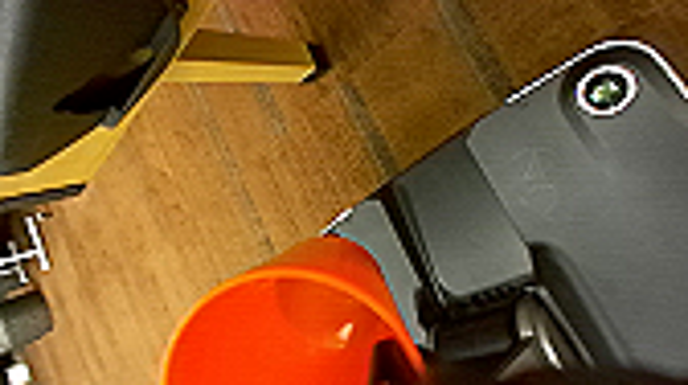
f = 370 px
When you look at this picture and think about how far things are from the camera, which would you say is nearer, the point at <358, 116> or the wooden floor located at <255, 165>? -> point at <358, 116>
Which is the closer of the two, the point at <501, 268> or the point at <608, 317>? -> point at <608, 317>
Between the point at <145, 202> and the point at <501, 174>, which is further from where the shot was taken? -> point at <145, 202>
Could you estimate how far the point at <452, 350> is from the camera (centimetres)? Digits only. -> 50.5
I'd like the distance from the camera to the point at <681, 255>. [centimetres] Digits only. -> 41.2
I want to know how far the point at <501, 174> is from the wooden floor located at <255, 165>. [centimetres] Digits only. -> 95.1
